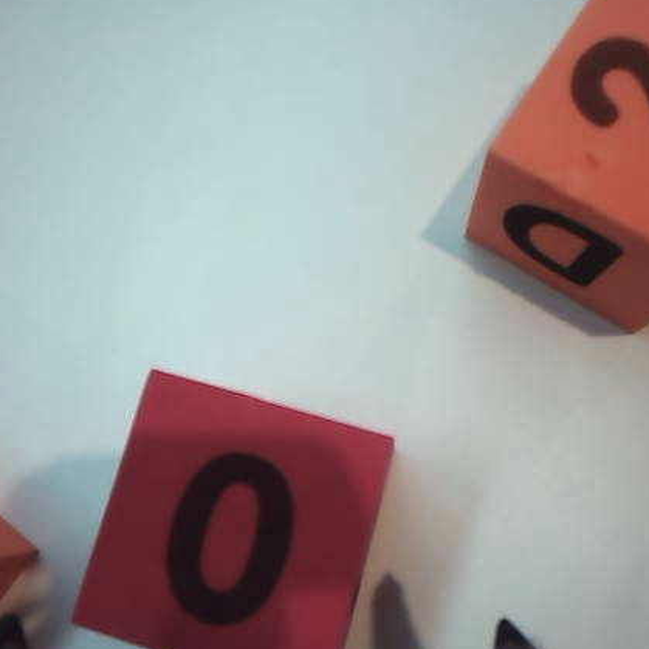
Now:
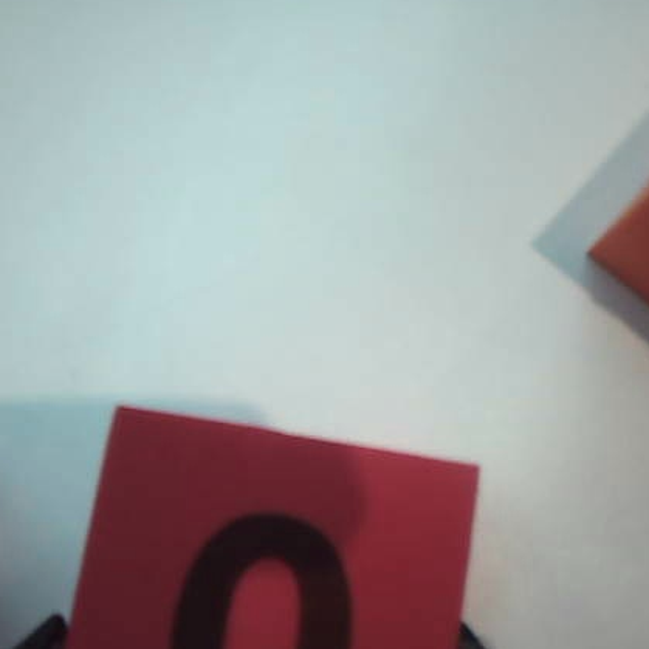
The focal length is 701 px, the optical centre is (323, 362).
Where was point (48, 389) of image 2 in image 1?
[71, 408]
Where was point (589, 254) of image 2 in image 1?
[466, 236]
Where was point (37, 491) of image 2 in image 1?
[75, 486]
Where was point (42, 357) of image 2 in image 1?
[63, 385]
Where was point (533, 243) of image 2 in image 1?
[422, 234]
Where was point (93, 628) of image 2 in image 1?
[113, 550]
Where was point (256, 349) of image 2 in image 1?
[222, 352]
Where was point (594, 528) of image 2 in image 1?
[499, 447]
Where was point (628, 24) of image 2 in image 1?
[473, 49]
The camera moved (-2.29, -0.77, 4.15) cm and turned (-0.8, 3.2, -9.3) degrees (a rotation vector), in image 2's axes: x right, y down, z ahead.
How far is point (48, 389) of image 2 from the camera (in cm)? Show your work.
Same point in image 1: (71, 408)
Lens distortion: small
Corrected for the turn = (71, 408) rotated by (0.8, -3.2, 9.3) degrees = (23, 354)
Parallax in y = 354 - 389 = -35 px
Pixels from centre = 354 - 362 = -8 px
Depth = (focal length * move down - pixels from centre * move ahead) / parallax = (701 * (-0.77) - (-8) * 4.15) / (-35) = (-539.77 - (-33.2)) / (-35) = -506.57 / (-35) = 14.5 cm
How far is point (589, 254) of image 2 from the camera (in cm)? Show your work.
Same point in image 1: (466, 236)
Lens distortion: small
Corrected for the turn = (466, 236) rotated by (0.8, -3.2, 9.3) degrees = (445, 249)
Parallax in x = 445 - 589 = -144 px
Pixels from centre = 445 - 323 = 122 px
Depth = (focal length * move right - pixels from centre * move ahead) / parallax = (701 * (-2.29) - 122 * 4.15) / (-144) = (-1605.29 - 506.3) / (-144) = -2111.59 / (-144) = 14.7 cm
